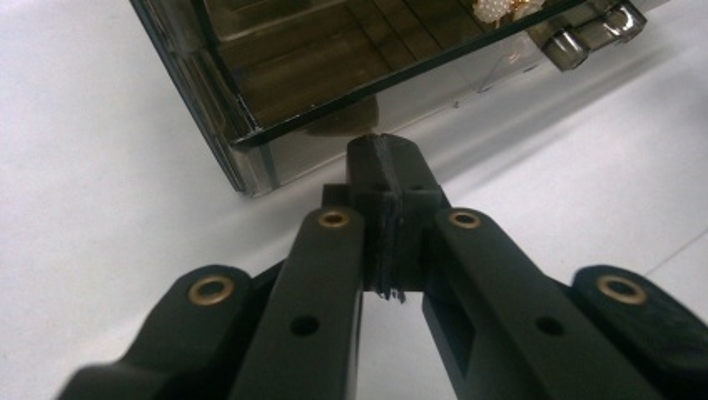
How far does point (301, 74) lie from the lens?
6.25 inches

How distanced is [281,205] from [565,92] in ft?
0.468

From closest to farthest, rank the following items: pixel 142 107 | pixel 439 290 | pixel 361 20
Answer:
pixel 439 290 → pixel 142 107 → pixel 361 20

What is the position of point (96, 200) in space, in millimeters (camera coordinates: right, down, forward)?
(-94, 0, 130)

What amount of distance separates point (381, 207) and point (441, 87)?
7.2cm

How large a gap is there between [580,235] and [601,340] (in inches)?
4.41

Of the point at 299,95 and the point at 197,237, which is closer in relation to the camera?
the point at 197,237

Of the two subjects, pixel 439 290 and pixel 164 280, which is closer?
pixel 439 290

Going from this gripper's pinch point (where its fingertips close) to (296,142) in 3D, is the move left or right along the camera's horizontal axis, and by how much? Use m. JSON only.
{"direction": "left", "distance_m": 0.022}

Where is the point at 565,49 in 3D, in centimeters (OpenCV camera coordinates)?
(7.5, -5.4, 12.7)

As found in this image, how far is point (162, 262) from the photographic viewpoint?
0.412ft

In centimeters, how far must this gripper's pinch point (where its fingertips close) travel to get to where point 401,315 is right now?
5.2

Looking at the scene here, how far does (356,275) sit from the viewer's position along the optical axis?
0.208 ft

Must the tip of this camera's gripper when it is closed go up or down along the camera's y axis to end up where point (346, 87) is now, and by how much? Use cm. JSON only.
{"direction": "up", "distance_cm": 4.5}

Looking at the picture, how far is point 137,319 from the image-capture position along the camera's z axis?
0.119 metres

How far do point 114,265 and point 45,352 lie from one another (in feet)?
0.101

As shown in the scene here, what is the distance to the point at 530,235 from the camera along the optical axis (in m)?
0.144

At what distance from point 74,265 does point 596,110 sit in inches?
8.83

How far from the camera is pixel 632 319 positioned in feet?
0.183

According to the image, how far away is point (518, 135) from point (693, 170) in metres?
0.084

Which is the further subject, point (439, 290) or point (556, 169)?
point (556, 169)

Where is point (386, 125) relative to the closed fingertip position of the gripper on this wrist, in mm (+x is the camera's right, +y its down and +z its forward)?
(8, -24, 30)

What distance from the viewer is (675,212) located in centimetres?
15.5

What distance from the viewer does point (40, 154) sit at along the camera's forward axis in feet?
0.439

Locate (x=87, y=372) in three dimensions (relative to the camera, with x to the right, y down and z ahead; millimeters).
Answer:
(-33, 21, 45)

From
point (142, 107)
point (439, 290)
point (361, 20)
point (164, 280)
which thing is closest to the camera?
point (439, 290)

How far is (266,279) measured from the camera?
7.2 cm
